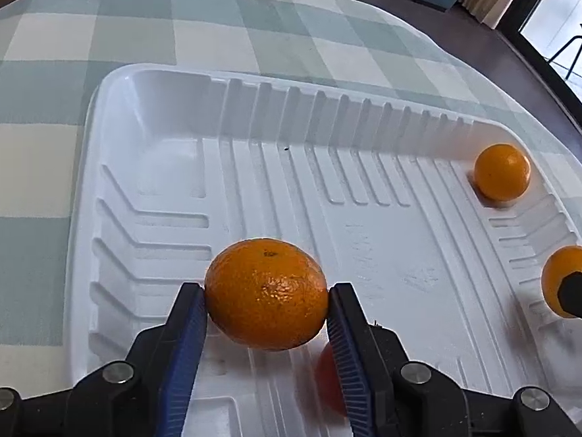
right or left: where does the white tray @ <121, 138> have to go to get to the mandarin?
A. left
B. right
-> B.
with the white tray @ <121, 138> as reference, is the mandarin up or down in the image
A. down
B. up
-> A.
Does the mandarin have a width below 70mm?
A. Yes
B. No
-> A.
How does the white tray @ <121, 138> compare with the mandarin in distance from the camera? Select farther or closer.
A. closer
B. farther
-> B.
